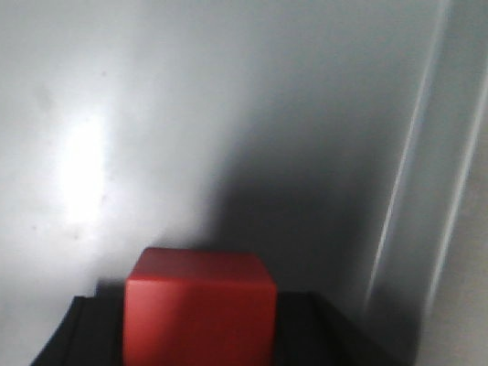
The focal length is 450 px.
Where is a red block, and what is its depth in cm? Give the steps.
Position in the image: (198, 331)
Edge pixels: (123, 334), (272, 342)
Apparent size = √((272 − 123)² + (342 − 334)²) = 149 px
True size ≈ 3.5 cm
Depth = focal length × true size ÷ apparent size = 450 × 3.5 ÷ 149 = 10.6 cm
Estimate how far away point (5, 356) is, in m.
0.147
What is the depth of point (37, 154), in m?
0.142
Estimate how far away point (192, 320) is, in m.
0.106
